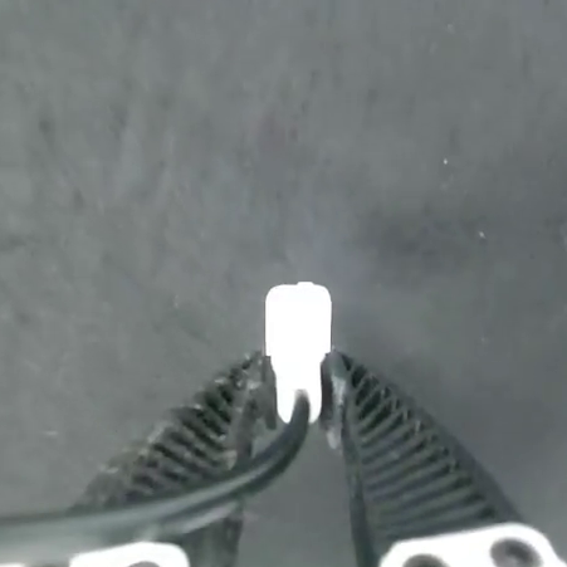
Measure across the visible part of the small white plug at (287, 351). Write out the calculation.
Real span ≈ 1.5 cm
Edges: (265, 351), (328, 353)
Apparent span = √((328 − 265)² + (353 − 351)²) = 63 px
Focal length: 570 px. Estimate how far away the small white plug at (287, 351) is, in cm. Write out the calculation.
Distance from the camera = focal length × real span / apparent span = 570 × 1.5 / 63 = 13.6 cm
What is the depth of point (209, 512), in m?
0.08
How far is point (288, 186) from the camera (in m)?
0.16
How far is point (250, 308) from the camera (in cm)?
17.7
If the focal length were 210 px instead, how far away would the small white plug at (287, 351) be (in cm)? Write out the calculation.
Distance from the camera = focal length × real span / apparent span = 210 × 1.5 / 63 = 5.0 cm
